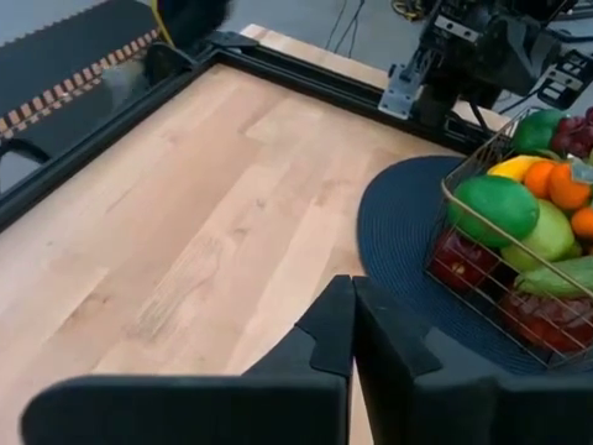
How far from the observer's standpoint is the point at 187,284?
38.8 cm

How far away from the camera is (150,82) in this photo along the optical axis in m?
0.648

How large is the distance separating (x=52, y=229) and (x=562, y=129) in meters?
0.548

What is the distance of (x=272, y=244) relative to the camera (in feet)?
1.439

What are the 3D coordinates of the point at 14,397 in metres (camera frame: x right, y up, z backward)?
(-0.208, -0.129, -0.300)

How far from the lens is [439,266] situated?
0.420 m

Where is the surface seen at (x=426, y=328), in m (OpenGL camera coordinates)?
(0.024, -0.019, -0.072)

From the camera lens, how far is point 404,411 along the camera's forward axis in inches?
2.36

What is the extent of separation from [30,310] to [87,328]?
0.050 meters

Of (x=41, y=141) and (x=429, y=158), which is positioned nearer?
(x=429, y=158)

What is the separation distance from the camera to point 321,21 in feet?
9.403

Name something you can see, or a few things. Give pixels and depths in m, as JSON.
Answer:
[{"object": "basket", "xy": [477, 287], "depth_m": 0.407}, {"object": "produce", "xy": [544, 229], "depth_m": 0.362}]

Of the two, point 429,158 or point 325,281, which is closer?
point 325,281

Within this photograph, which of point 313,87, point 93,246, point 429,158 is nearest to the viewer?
point 93,246

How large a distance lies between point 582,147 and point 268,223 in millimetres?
350

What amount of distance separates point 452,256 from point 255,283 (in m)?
0.203

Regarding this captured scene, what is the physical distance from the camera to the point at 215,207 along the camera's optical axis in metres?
0.461

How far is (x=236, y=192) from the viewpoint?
482 millimetres
